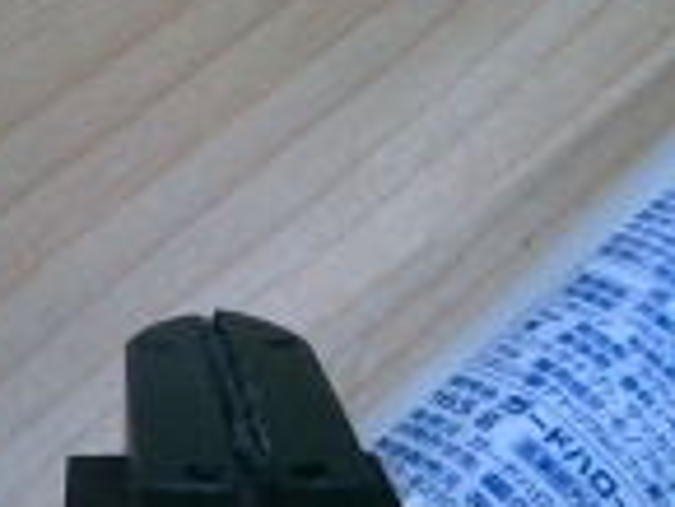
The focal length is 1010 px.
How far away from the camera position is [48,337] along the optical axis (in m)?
0.141

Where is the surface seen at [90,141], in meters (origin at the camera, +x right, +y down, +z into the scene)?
(-0.039, -0.018, 0.156)

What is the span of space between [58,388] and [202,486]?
6.9 centimetres

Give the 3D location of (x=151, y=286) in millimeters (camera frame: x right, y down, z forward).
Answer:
(-28, 5, 148)

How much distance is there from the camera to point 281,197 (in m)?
0.159

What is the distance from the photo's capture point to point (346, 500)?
0.077m

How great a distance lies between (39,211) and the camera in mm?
149

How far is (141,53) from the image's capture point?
0.165m

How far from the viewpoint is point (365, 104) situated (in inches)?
6.64

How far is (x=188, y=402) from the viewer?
87 millimetres

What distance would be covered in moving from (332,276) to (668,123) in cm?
6.2

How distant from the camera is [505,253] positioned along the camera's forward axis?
6.38 inches

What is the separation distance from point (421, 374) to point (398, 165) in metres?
0.034

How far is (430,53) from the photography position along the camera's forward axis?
17.6 centimetres

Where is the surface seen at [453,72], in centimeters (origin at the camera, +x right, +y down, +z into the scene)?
(1.7, -2.9, 17.5)
